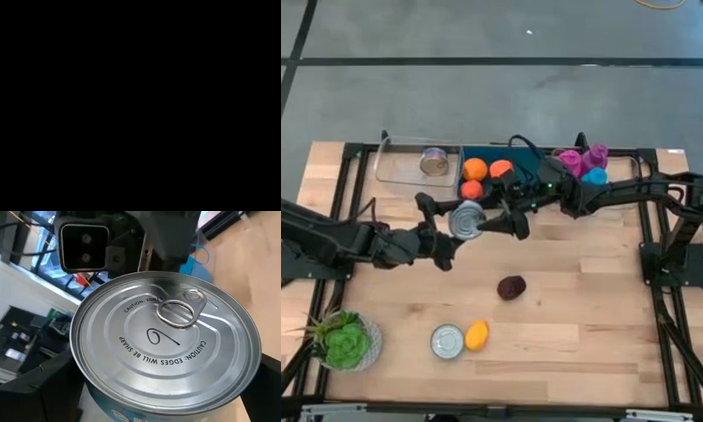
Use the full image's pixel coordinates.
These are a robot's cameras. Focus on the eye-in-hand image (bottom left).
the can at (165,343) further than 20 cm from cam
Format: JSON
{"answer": false}

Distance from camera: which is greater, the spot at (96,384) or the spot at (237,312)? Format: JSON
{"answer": "spot at (237,312)"}

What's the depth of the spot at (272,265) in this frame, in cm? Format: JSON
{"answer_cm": 38.3}

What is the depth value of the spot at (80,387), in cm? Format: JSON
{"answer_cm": 9.1}

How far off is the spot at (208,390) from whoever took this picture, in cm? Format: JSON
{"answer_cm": 7.1}

